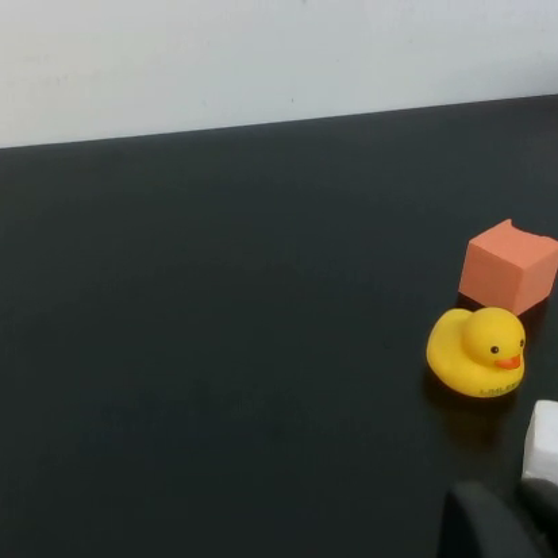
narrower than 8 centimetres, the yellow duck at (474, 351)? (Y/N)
Y
